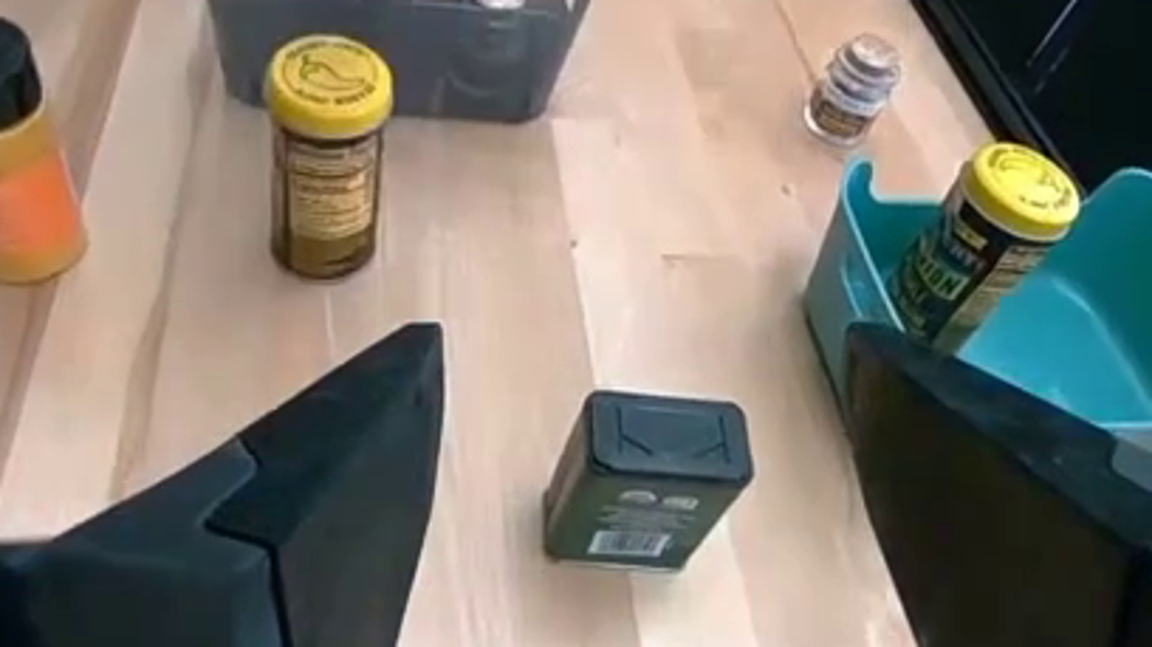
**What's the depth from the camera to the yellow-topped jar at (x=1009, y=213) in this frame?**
Around 0.383 m.

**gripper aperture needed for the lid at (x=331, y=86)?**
I'd estimate 0.048 m.

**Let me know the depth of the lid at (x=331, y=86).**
Depth: 0.353 m.

